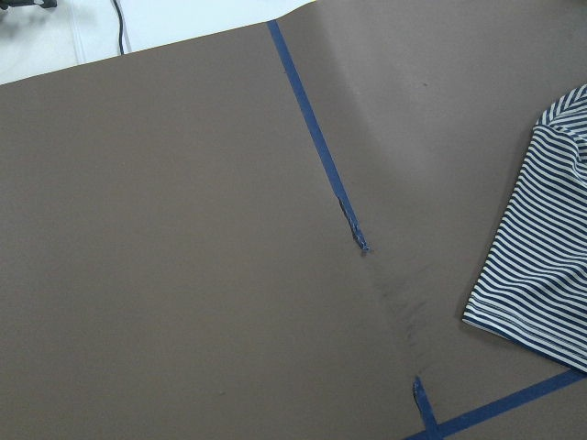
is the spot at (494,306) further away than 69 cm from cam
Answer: no
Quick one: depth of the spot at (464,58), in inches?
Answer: 16.9 in
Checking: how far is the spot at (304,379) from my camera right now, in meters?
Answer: 0.330 m
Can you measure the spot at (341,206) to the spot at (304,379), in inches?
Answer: 5.8 in
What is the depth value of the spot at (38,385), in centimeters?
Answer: 31.9 cm
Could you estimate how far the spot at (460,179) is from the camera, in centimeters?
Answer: 39.0 cm
